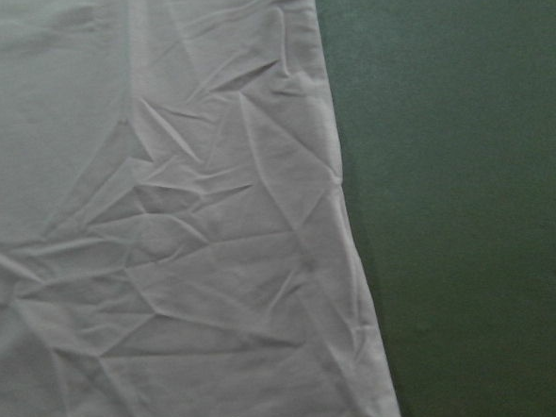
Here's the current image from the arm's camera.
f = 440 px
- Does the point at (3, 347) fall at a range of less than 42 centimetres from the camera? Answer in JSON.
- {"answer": true}
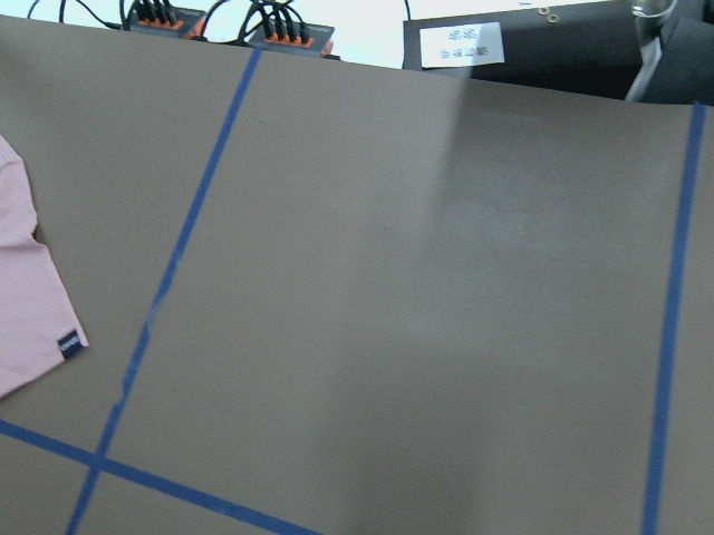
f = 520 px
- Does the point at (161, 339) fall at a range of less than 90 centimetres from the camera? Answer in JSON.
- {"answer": true}
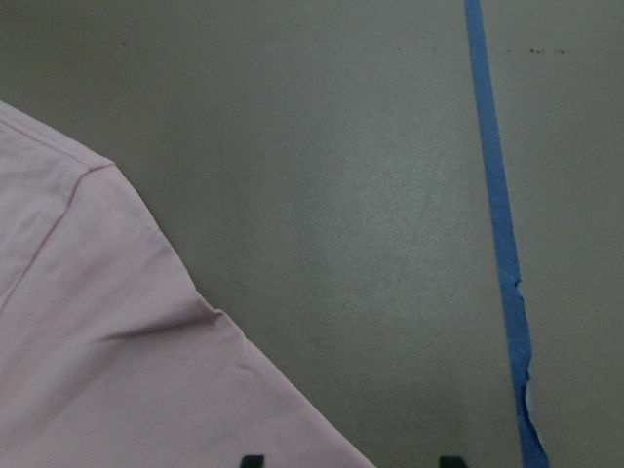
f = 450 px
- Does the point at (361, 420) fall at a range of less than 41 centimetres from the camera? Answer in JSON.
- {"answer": true}
